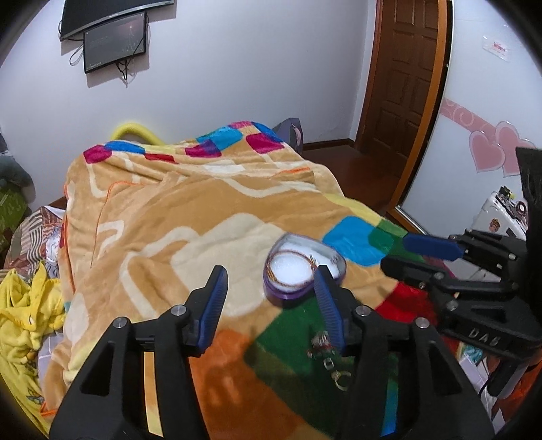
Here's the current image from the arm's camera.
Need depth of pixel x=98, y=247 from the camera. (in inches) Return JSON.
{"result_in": 12.8}
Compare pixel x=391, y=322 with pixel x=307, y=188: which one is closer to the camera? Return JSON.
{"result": "pixel x=391, y=322"}
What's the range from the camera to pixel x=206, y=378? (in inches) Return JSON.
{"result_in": 5.4}
